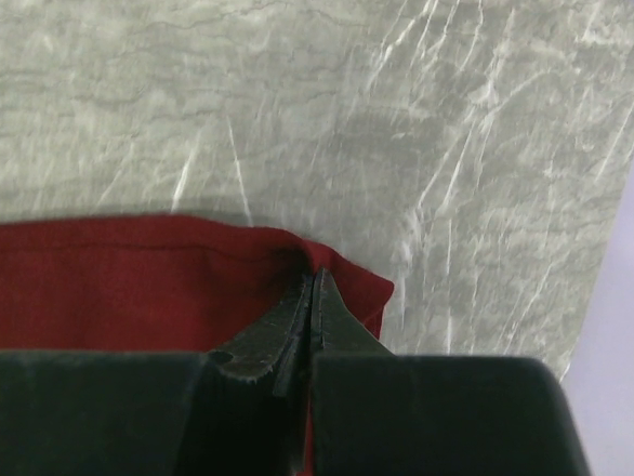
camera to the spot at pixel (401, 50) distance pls About 15.5 centimetres
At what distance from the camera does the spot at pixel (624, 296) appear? About 25.8 centimetres
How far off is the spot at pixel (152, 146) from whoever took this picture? About 12.8 centimetres
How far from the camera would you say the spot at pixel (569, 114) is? About 20.2 centimetres
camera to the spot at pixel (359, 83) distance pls About 15.1 centimetres
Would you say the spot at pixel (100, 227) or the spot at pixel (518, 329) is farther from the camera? The spot at pixel (518, 329)
